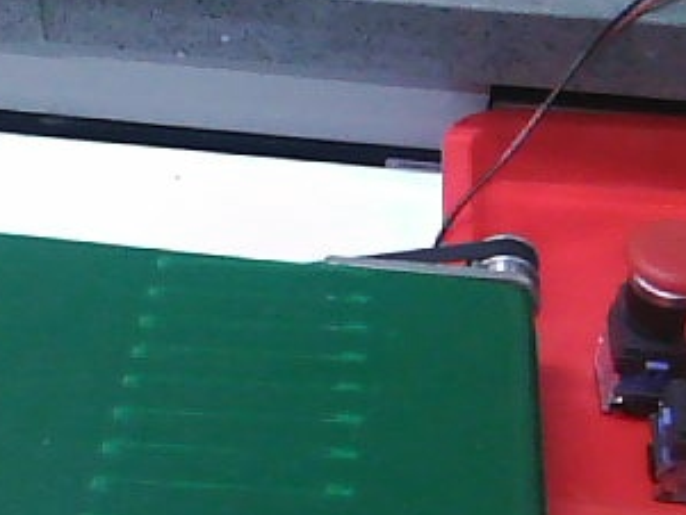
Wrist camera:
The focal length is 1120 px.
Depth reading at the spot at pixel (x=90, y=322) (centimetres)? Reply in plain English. Roughly 38.5 cm.
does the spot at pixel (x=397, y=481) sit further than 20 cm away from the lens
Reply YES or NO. YES
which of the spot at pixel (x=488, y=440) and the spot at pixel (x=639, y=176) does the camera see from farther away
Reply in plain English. It would be the spot at pixel (x=639, y=176).
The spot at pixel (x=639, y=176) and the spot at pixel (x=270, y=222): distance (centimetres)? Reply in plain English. They're about 18.3 cm apart.
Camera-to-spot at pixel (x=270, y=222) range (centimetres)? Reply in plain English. Approximately 54.7 cm.
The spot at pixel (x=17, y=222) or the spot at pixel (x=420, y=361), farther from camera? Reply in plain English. The spot at pixel (x=17, y=222), I'd say.
